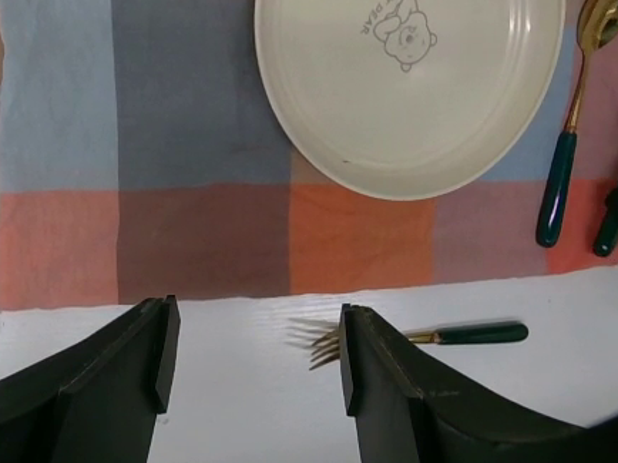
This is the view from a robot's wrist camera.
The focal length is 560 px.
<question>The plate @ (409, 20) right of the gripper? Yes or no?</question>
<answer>Yes</answer>
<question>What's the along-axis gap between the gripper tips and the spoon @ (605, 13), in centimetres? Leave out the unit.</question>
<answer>27</answer>
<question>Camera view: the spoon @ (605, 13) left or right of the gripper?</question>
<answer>right</answer>
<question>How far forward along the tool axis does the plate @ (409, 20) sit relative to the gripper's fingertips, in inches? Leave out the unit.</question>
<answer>9</answer>
